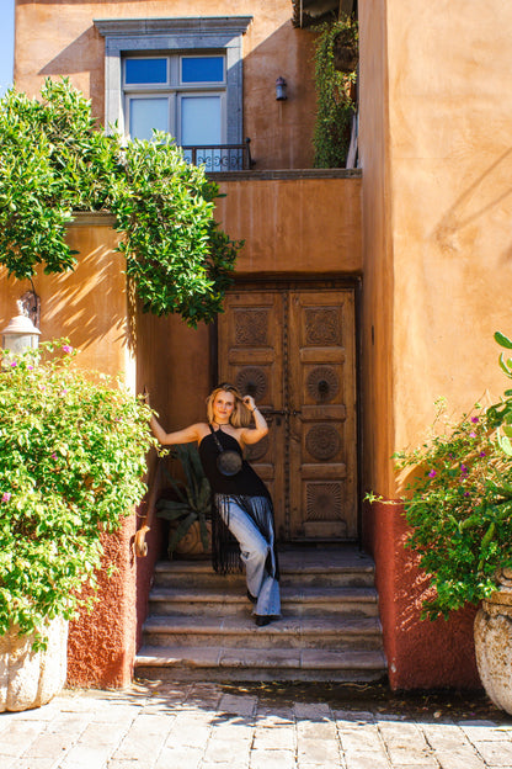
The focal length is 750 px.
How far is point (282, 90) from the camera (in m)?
9.906
